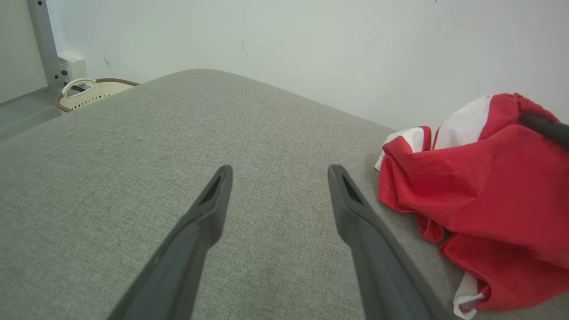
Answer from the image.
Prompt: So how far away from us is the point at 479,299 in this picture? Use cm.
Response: 17.6 centimeters.

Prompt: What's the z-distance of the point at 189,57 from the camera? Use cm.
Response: 63.0 centimeters.

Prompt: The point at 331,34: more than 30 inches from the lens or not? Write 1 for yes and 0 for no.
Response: 0

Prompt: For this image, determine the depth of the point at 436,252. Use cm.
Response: 21.7 centimeters.

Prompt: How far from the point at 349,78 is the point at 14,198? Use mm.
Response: 586 millimeters.

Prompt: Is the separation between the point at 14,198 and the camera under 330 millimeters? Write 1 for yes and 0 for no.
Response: 1

